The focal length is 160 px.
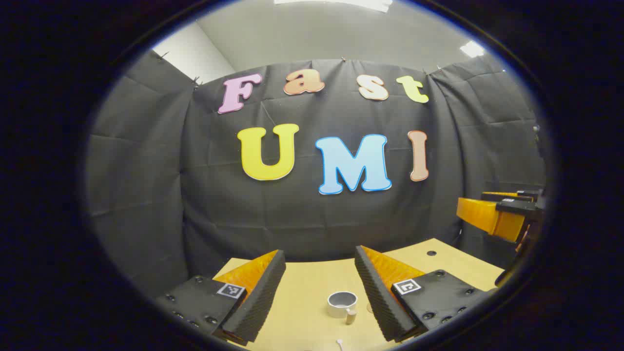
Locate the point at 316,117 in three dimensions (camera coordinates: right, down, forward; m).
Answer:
(0.019, -0.353, 0.756)

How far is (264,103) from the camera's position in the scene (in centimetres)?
77.3

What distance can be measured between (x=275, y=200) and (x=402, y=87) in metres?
1.116

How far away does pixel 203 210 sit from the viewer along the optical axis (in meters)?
0.762

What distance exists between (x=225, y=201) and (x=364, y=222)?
2.506 ft

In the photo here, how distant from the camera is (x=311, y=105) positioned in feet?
2.491

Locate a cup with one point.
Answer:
(342, 304)

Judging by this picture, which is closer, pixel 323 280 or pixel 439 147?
pixel 323 280

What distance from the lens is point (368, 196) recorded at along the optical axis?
2.408ft

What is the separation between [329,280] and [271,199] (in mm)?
515

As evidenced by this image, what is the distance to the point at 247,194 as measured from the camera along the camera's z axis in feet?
2.485

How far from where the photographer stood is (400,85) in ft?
2.364

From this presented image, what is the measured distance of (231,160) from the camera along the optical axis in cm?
76.4

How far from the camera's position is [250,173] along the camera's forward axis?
759 mm

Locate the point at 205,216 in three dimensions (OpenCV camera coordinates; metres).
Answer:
(-0.663, 0.280, 0.761)

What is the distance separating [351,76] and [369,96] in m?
0.203

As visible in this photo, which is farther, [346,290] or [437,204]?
[437,204]
